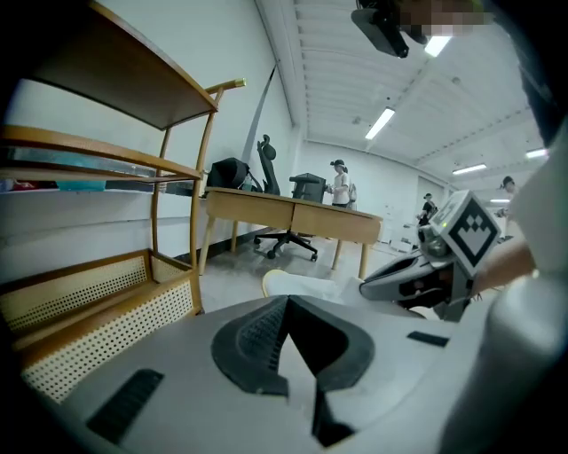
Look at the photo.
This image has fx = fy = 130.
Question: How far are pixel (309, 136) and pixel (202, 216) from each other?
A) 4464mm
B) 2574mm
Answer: A) 4464mm

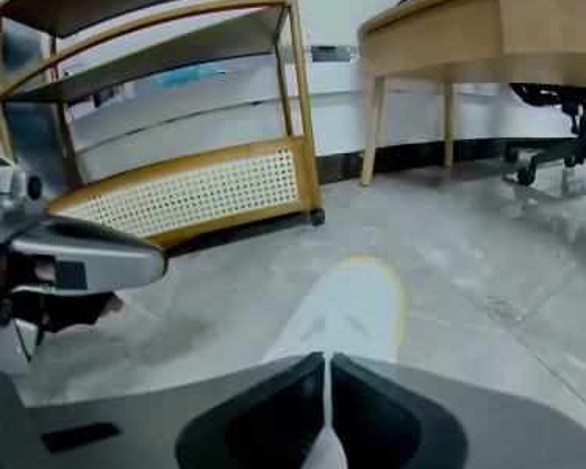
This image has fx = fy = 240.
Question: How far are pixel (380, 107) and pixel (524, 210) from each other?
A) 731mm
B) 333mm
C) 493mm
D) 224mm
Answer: C) 493mm

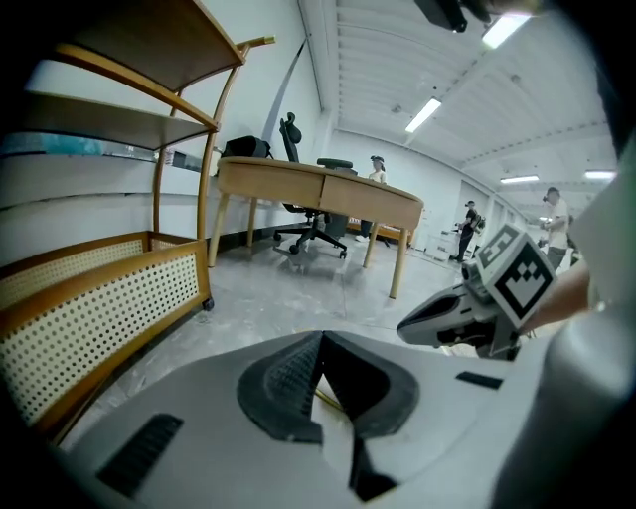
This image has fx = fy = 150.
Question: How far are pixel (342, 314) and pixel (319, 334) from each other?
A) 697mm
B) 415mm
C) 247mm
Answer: B) 415mm

